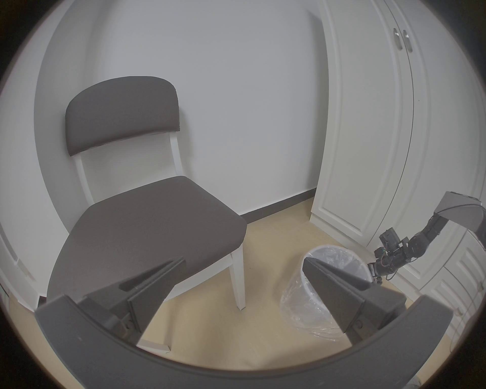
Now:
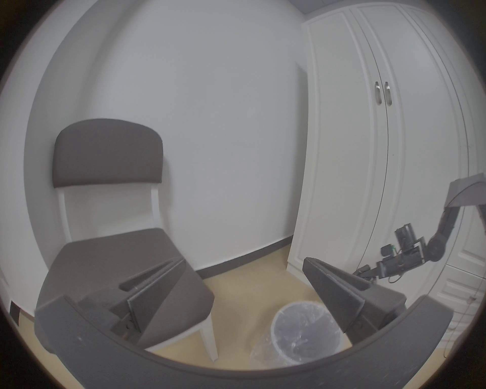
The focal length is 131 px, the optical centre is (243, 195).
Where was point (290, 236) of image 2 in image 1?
[313, 189]
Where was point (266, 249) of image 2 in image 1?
[288, 201]
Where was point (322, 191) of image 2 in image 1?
[348, 134]
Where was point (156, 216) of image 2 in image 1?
[178, 164]
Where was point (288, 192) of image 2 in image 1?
[311, 141]
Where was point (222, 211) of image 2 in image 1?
[244, 159]
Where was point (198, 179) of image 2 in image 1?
[217, 126]
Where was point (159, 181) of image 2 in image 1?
[177, 129]
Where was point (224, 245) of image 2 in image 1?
[248, 194]
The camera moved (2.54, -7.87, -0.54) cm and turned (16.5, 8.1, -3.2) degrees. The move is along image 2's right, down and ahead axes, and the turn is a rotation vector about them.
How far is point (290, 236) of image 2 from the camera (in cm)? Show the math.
In image 1: (313, 189)
Lens distortion: small
With the camera's turn undone = (313, 189) rotated by (-16.5, -8.1, 3.2) degrees = (292, 230)
Parallax in y = 230 - 236 = -6 px, too small to triangulate
Depth by eye ≈ 113.3 cm
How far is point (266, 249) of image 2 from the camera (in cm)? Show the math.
In image 1: (288, 201)
Lens distortion: small
With the camera's turn undone = (288, 201) rotated by (-16.5, -8.1, 3.2) degrees = (269, 242)
Parallax in y = 242 - 249 = -7 px, too small to triangulate
Depth by eye ≈ 96.3 cm
